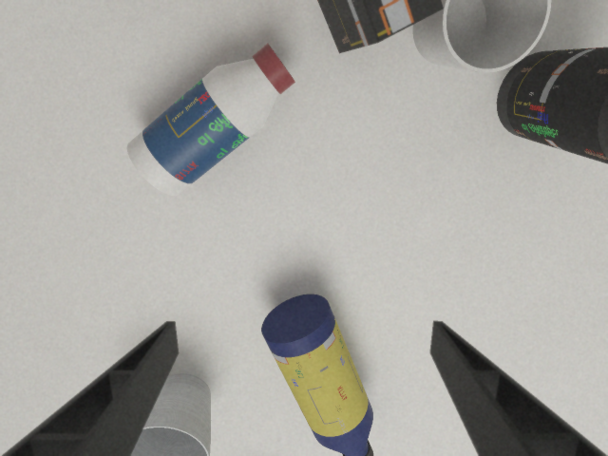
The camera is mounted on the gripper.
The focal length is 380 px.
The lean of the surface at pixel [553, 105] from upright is 0°.
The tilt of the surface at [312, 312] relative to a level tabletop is 90°.
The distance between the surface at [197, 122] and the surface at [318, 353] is 19.6 centimetres.
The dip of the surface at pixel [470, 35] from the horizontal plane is 0°.
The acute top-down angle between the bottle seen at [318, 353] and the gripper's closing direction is 70°.
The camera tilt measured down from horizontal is 67°.
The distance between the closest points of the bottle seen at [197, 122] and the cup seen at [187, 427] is 18.9 centimetres.
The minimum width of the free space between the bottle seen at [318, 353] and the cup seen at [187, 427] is 8.2 centimetres.
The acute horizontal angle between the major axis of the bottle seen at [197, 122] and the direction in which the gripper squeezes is 37°.
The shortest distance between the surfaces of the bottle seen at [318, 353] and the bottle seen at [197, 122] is 13.2 centimetres.
